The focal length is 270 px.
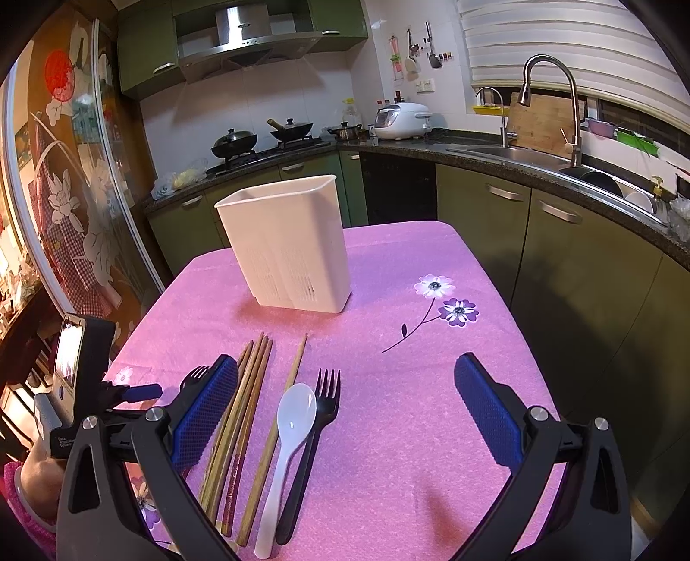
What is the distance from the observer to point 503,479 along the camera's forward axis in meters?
0.135

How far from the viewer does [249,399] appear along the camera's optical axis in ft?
0.788

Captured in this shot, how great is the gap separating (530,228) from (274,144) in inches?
74.43

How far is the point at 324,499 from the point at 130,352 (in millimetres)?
379

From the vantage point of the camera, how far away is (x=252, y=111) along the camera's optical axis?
1.639 m

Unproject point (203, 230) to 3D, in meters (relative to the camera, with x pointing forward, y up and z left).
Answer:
(1.444, 0.332, 0.850)

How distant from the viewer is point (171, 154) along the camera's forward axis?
1.529 m

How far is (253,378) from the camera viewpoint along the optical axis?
0.863 feet

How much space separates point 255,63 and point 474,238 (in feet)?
6.352

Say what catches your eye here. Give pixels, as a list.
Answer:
- window blind (560, 56)
- cabinets (582, 268)

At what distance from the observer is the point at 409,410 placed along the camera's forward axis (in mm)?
210

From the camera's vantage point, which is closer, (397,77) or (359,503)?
(359,503)

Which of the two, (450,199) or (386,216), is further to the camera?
(386,216)

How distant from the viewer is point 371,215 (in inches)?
59.28

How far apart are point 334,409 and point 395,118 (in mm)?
1392

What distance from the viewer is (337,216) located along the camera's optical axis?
286mm

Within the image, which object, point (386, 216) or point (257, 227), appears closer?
point (257, 227)

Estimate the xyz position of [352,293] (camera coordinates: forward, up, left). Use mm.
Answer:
(363, -12, -13)
